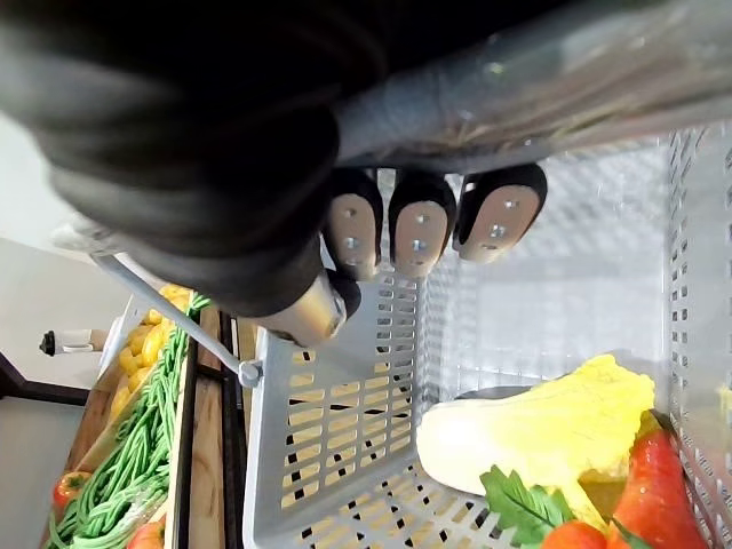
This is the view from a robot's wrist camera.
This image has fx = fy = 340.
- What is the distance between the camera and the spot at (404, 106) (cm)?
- Approximately 6.4 cm.
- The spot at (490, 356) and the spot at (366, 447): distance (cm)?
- I'd say 13.2 cm.
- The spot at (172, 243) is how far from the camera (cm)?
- Looks like 6.2 cm.
